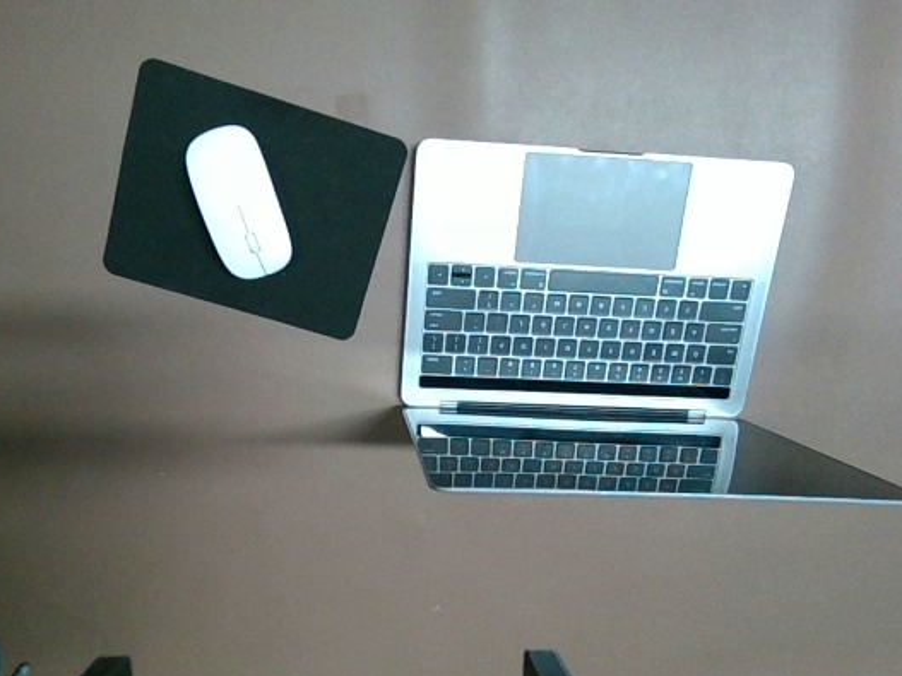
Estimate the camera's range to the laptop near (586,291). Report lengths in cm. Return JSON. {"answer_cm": 54.3}
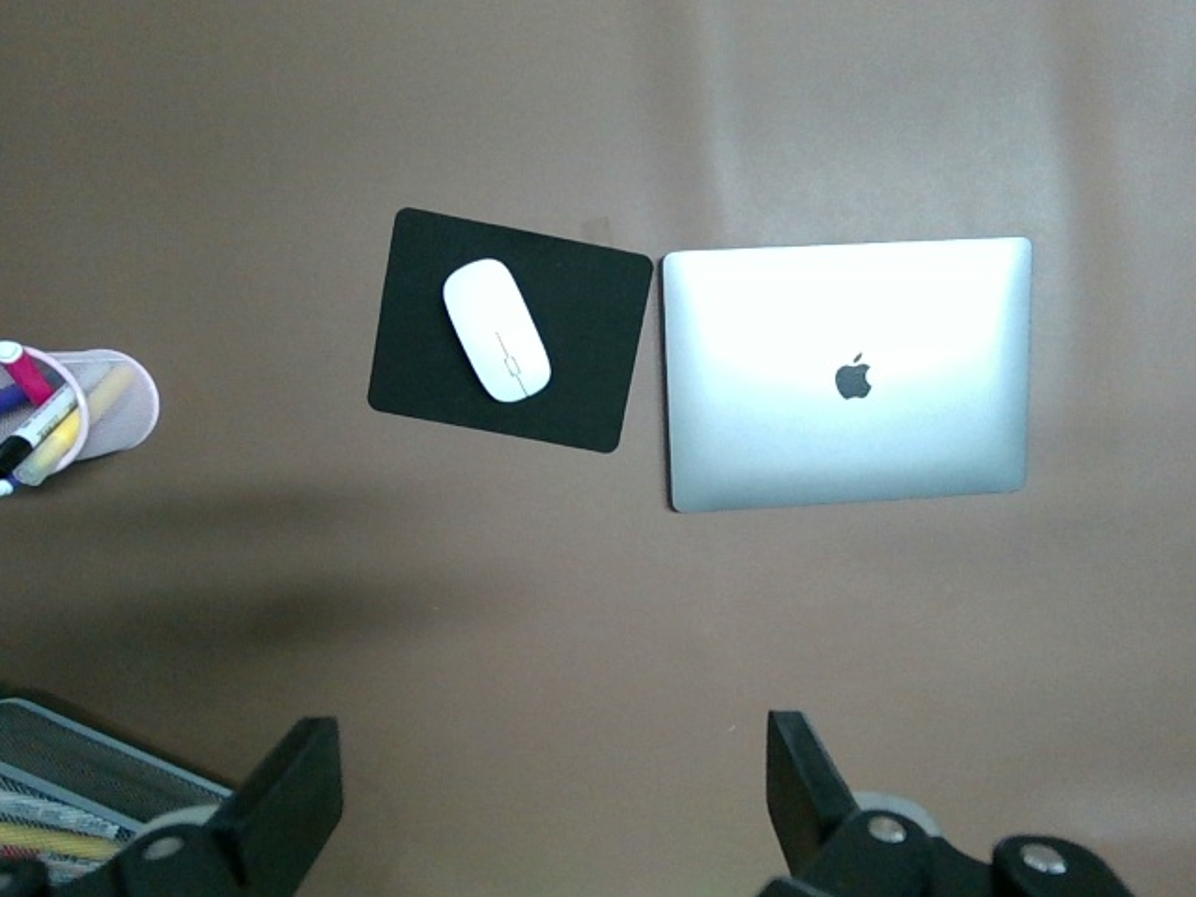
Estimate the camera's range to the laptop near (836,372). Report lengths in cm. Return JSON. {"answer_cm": 59.2}
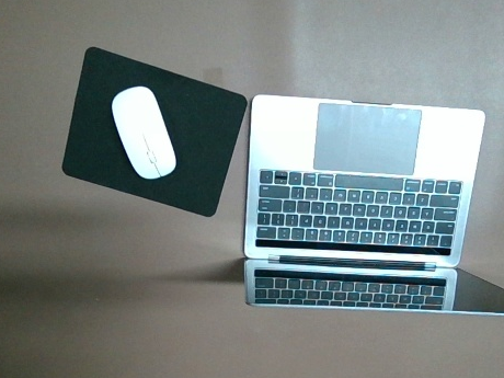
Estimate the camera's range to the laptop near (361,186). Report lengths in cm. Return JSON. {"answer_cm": 56.3}
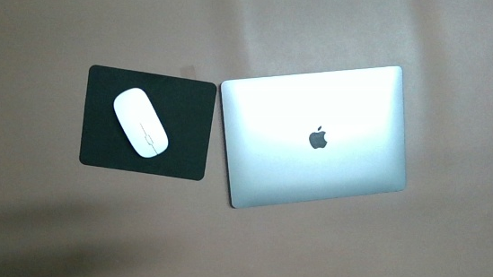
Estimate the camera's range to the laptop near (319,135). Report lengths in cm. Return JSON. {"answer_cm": 57.8}
